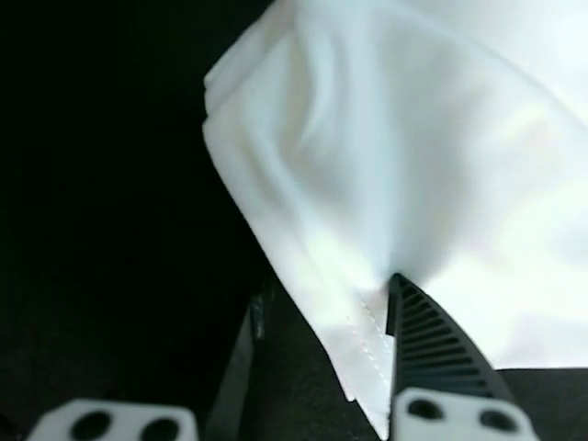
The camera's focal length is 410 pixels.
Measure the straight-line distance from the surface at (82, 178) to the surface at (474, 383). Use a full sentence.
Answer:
The vector from the surface at (82, 178) to the surface at (474, 383) has a length of 108 millimetres.
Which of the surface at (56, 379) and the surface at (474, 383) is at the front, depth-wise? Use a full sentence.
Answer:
Of the surface at (56, 379) and the surface at (474, 383), nearest the camera position is the surface at (474, 383).
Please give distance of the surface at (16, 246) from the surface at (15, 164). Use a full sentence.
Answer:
The 3D distance between the surface at (16, 246) and the surface at (15, 164) comes to 26 millimetres.
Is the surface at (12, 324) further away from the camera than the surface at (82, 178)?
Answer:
Yes
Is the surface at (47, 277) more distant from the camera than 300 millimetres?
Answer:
No
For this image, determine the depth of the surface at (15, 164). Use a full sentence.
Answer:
Along the camera's viewing axis, the surface at (15, 164) is 104 millimetres out.
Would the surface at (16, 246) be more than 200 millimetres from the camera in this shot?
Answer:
No
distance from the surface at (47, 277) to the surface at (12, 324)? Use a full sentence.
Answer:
Going straight from the surface at (47, 277) to the surface at (12, 324) covers 24 millimetres.
